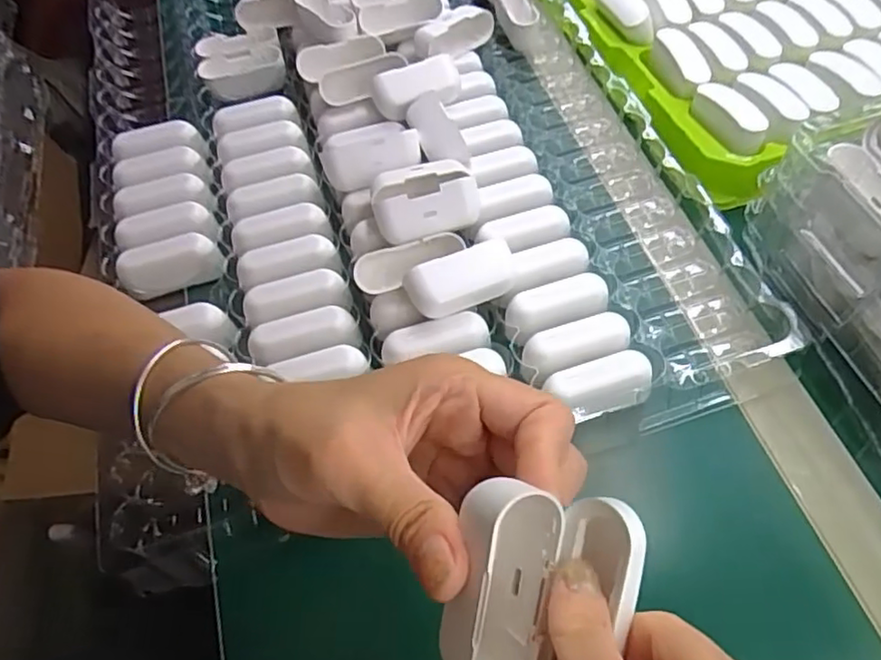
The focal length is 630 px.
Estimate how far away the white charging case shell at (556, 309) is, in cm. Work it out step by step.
Opposite edges: (504, 326), (606, 284)
Actual span ≈ 6.6 cm
Span in the image = √((606 − 504)² + (326 − 284)²) = 110 px
Distance = focal length × actual span / span in the image = 630 × 6.6 / 110 = 37.8 cm
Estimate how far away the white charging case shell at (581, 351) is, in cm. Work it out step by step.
Opposite edges: (520, 367), (628, 323)
Actual span ≈ 6.7 cm
Span in the image = √((628 − 520)² + (367 − 323)²) = 117 px
Distance = focal length × actual span / span in the image = 630 × 6.7 / 117 = 36.1 cm
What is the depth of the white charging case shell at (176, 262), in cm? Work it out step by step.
Opposite edges: (117, 281), (221, 251)
Actual span ≈ 7.2 cm
Span in the image = √((221 − 117)² + (281 − 251)²) = 108 px
Distance = focal length × actual span / span in the image = 630 × 7.2 / 108 = 42.0 cm
